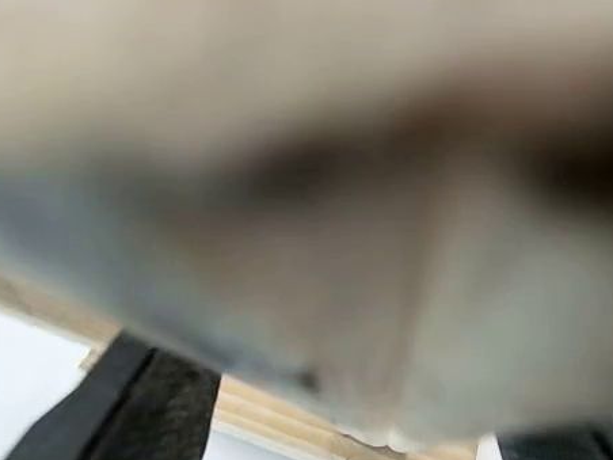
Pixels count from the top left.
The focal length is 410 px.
The point at 286,40 — depth?
=> That's 8.6 centimetres.
Distance of the point at 204,434 from the lens?
=> It's 7.1 centimetres away.
Of the two, the point at 244,80 and the point at 473,278, which is closest to the camera?
=> The point at 473,278 is closer.
At what distance from the camera does the point at 151,155 appear?
=> Roughly 8.9 centimetres from the viewpoint.
how far away is the point at 491,230 from the camera in this shot
=> About 6.6 centimetres.
What's the as-the-crow-flies distance from the point at 244,80 to the point at 151,155?
=> They're about 2.5 centimetres apart.
How far is the point at 204,434 from the point at 473,278?
=> Around 5.3 centimetres, point to point.
does the camera sit more than 12 centimetres from the point at 224,174
=> no
